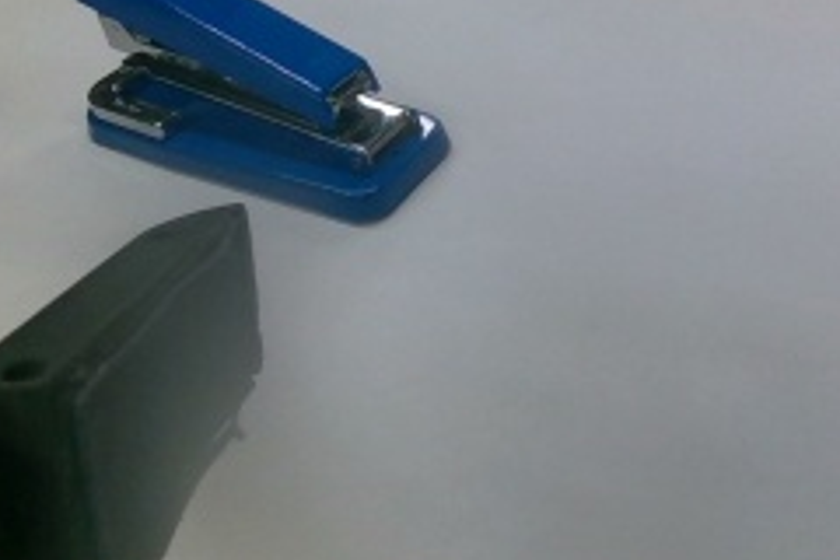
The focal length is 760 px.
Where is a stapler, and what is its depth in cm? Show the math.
Position in the image: (239, 103)
Edges: (218, 180), (276, 7)
Apparent span = √((276 − 218)² + (180 − 7)²) = 182 px
Physical span ≈ 5.9 cm
Depth = focal length × physical span ÷ apparent span = 760 × 5.9 ÷ 182 = 24.6 cm
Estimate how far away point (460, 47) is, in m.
0.31
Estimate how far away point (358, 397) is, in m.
0.18
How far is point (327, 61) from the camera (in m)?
0.24
